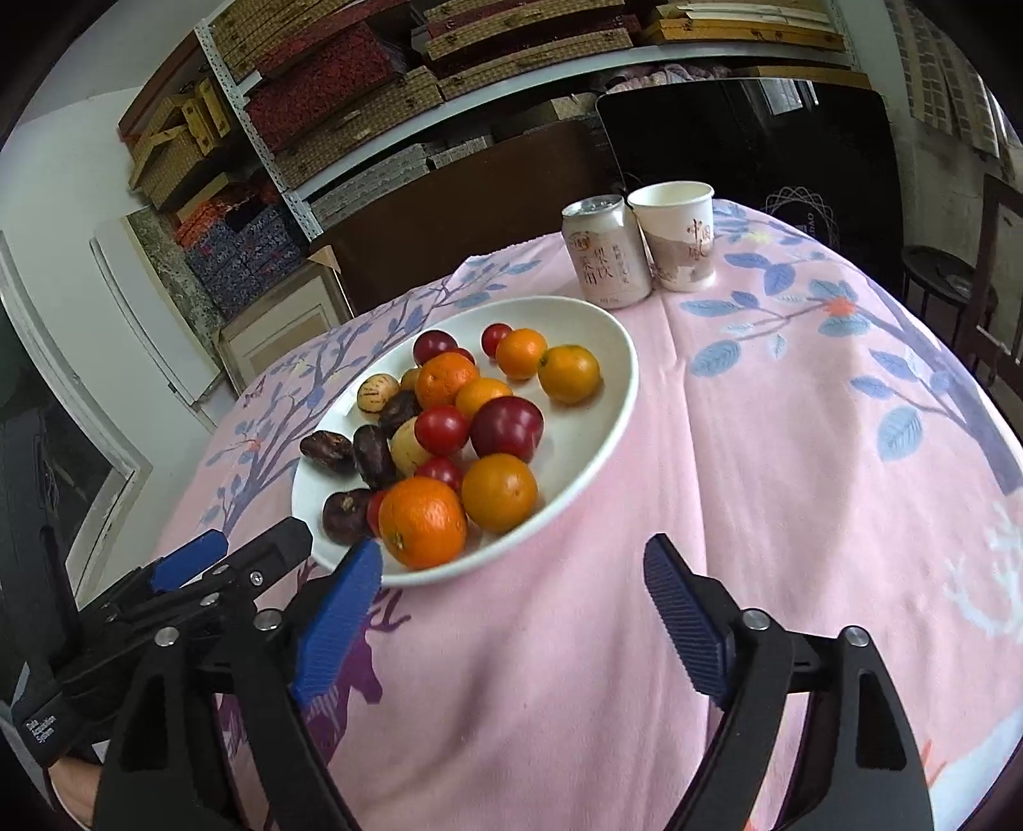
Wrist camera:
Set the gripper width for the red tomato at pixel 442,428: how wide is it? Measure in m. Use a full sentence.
The red tomato at pixel 442,428 has a width of 0.030 m.

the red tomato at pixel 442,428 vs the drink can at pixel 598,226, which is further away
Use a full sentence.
In this photo, of the red tomato at pixel 442,428 and the drink can at pixel 598,226, the more distant one is the drink can.

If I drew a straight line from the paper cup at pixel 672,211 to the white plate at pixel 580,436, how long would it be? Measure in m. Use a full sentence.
The direct distance between the paper cup at pixel 672,211 and the white plate at pixel 580,436 works out to 0.185 m.

